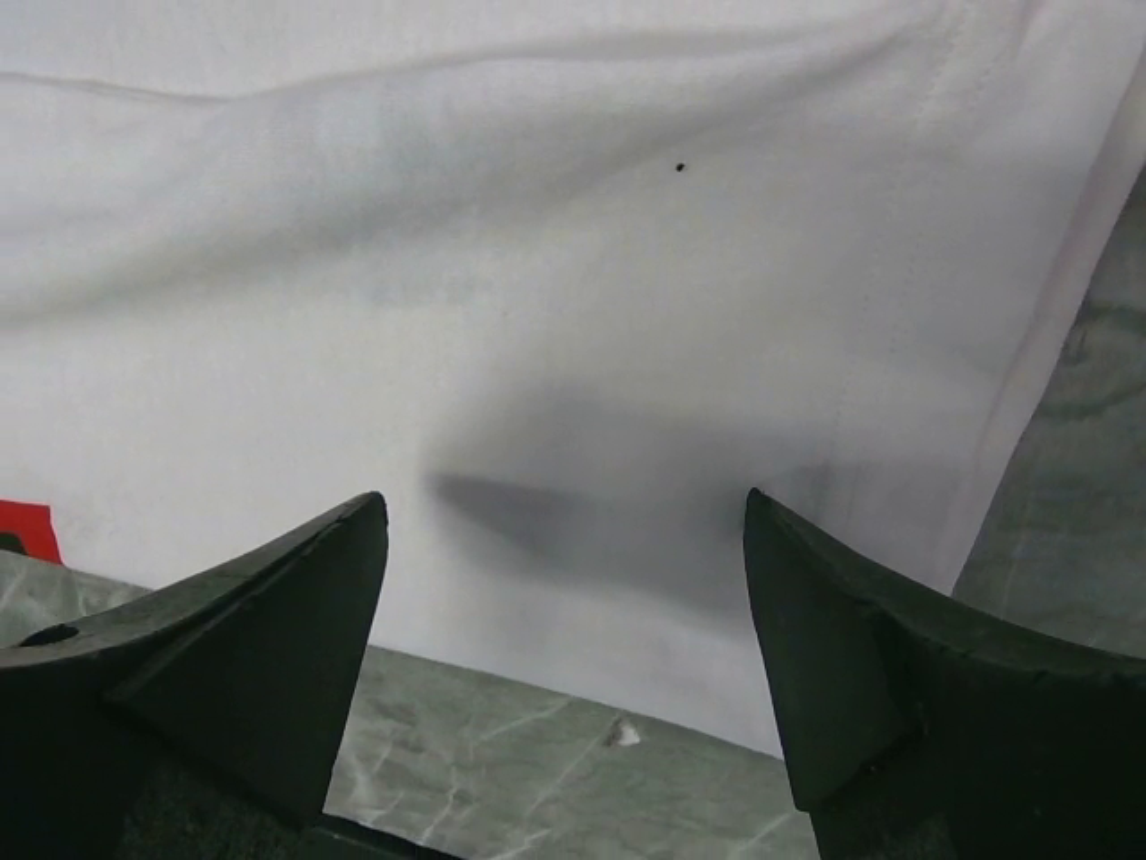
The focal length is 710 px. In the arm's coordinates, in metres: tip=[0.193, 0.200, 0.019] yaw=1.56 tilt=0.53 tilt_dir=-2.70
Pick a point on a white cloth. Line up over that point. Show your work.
White cloth: pixel (563, 276)
Where the gripper would land: (573, 494)
Gap right in the picture ≈ -0.003 m
Gap up in the picture ≈ 0.048 m
Picture right, in the arm's axes = (cos(yaw), sin(yaw)) = (cos(1.56), sin(1.56)) = (0.011, 1.000)
Picture up, in the arm's axes = (-sin(yaw), cos(yaw)) = (-1.000, 0.011)
Move = gap right × picture right + gap up × picture up = -0.003 × (0.011, 1.000) + 0.048 × (-1.000, 0.011) = (-0.048, -0.002) m
Target = tip + move = (0.193, 0.200) + (-0.048, -0.002) = (0.145, 0.198) m
Length of the move = √((-0.048)² + (-0.002)²) = 0.048 m
Lined up already (within 0.02 m)? 0.048 ≥ 0.02, so no
